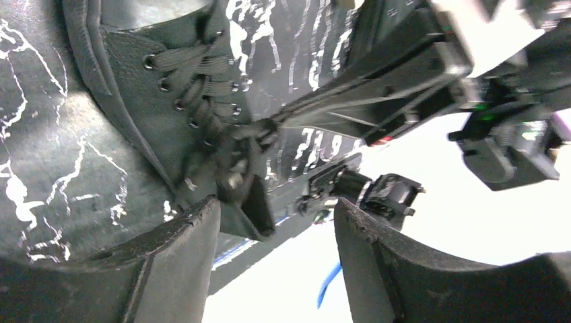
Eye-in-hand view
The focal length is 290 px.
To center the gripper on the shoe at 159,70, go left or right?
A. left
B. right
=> A. left
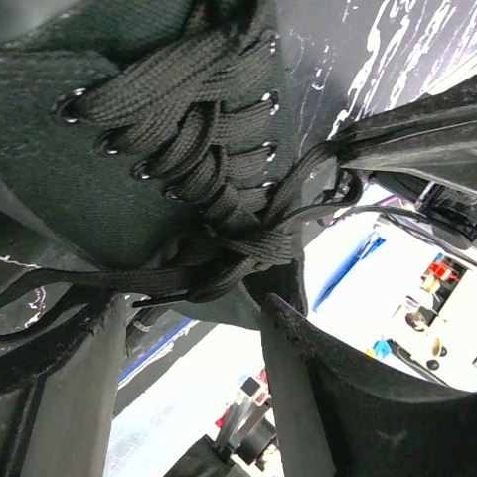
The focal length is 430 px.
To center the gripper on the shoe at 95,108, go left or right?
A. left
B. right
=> A. left
